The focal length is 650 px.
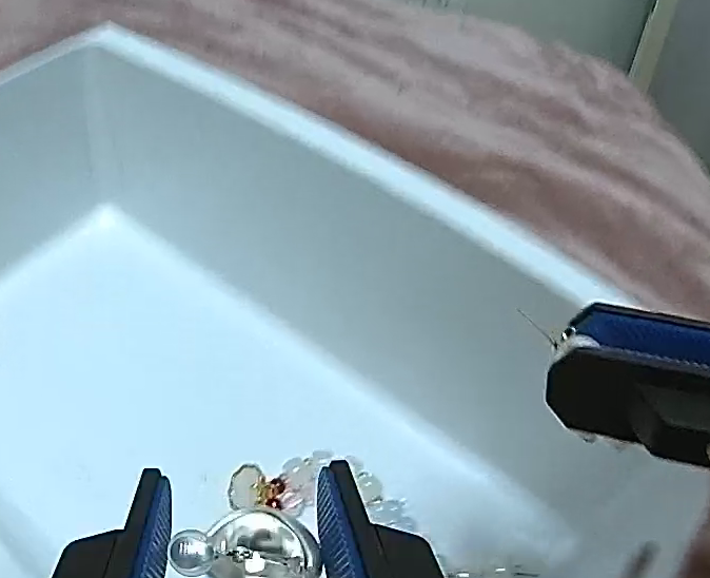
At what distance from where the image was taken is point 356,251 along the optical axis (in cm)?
23.4

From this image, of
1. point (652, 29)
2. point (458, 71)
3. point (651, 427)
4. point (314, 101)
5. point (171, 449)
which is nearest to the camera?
point (651, 427)

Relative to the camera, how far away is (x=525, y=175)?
355 millimetres

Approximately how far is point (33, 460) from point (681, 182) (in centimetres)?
39.6

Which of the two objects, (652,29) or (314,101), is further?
(652,29)

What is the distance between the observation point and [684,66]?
1.415 m

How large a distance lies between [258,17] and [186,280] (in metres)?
0.244

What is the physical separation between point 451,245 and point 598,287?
0.162 ft

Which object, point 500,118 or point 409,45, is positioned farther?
point 409,45

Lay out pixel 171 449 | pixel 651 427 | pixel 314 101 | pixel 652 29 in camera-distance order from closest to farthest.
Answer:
pixel 651 427 → pixel 171 449 → pixel 314 101 → pixel 652 29

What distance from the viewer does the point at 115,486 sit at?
221 mm

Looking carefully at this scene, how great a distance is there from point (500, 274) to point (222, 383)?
0.125 meters

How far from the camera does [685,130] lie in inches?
61.42

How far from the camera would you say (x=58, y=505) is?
210 millimetres

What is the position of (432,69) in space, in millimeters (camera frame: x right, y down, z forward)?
(58, -153, 435)

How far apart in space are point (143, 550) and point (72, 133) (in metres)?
0.234

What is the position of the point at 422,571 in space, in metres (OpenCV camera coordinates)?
(0.011, 0.041, 0.089)

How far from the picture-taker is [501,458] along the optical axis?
9.73 inches

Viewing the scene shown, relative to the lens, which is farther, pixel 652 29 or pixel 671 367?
pixel 652 29

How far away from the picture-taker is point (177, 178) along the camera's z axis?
0.272 meters

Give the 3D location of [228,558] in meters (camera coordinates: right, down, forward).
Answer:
(-0.022, 0.049, 0.108)

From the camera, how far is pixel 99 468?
22.5cm

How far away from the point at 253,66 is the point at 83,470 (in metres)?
0.270
